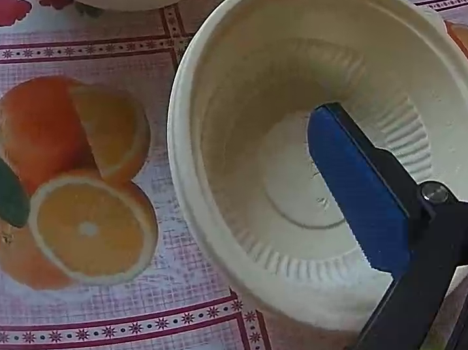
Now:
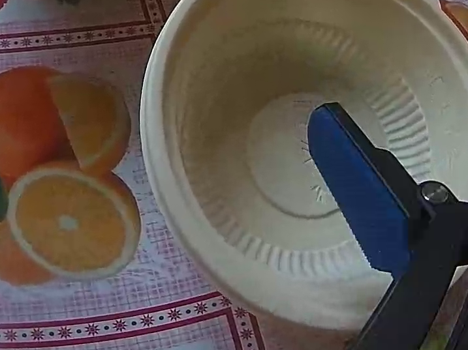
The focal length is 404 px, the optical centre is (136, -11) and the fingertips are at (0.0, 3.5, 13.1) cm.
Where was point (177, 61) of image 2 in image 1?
[200, 80]
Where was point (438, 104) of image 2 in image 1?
[441, 123]
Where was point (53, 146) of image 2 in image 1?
[74, 155]
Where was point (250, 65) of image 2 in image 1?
[268, 85]
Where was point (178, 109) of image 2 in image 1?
[200, 125]
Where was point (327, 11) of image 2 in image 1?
[339, 32]
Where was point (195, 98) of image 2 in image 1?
[216, 117]
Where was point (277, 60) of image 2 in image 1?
[291, 78]
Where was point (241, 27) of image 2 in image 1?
[259, 47]
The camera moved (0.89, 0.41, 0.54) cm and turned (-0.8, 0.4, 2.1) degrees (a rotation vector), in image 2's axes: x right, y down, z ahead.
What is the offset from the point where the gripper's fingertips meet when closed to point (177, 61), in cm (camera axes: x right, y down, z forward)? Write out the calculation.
Match in image 1: (200, 80)
Lens distortion: too large to triangulate
Estimated depth ≈ 12.4 cm
Right of the camera = (x − centre x) × depth / focal length = (177 − 136) × 12.4 / 404 = 1.3 cm
Down from the camera = (y − centre y) × depth / focal length = (61 − (-11)) × 12.4 / 404 = 2.2 cm
Offset = (right, down, depth) − fingertips = (1.3, 2.2, 12.4) − (0.0, 3.5, 13.1) = (1.3, -1.3, -0.7) cm
Between the fingers? maybe
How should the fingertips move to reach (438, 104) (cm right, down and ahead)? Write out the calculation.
Match in image 1: (441, 123)
Lens distortion: too large to triangulate
Estimated depth ≈ 13.1 cm
Right of the camera ≈ 12.8 cm
Down from the camera ≈ 4.9 cm
Offset = (right, down, depth) − fingertips = (12.8, 4.9, 13.1) − (0.0, 3.5, 13.1) = (12.8, 1.4, 0.0) cm
Between the fingers? no
